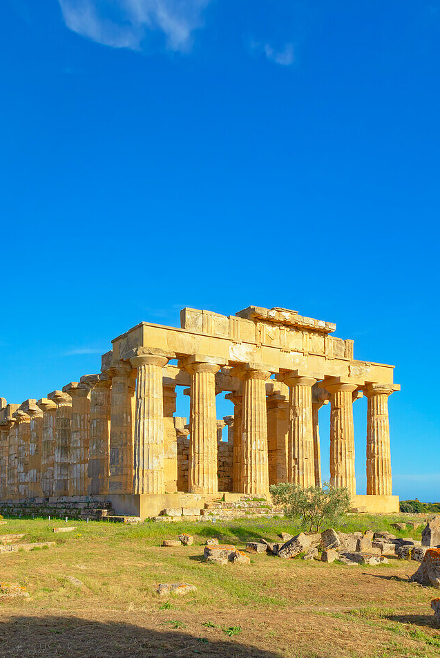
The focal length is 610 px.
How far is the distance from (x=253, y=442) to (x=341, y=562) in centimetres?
1331

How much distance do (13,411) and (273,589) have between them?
33207mm

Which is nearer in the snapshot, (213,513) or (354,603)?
(354,603)

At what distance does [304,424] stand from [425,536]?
1235 centimetres

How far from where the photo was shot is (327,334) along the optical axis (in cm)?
3205

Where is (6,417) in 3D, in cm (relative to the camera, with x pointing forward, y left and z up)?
(4217, 1469, -613)

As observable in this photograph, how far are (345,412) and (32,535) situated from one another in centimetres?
1795

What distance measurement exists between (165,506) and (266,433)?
273 inches

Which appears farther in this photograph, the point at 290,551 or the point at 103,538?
the point at 103,538

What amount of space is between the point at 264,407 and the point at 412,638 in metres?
20.9

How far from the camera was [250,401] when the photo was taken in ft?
95.1

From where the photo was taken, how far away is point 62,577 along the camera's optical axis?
12362 mm

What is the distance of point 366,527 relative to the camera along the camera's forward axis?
22.3 metres

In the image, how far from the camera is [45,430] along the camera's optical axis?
36092mm

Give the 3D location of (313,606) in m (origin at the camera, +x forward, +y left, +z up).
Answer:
(10.49, -1.61, -4.76)

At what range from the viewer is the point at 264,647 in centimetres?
754

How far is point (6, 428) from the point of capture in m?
43.8

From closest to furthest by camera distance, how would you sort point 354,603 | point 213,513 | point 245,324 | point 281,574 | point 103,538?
point 354,603 < point 281,574 < point 103,538 < point 213,513 < point 245,324

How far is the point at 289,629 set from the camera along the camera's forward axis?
28.0ft

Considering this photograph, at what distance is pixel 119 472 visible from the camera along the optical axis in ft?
89.6

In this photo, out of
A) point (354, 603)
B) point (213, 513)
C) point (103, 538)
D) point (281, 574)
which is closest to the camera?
point (354, 603)

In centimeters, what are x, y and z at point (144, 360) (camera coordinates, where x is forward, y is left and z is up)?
(2571, 315, -133)

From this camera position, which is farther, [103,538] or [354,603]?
[103,538]
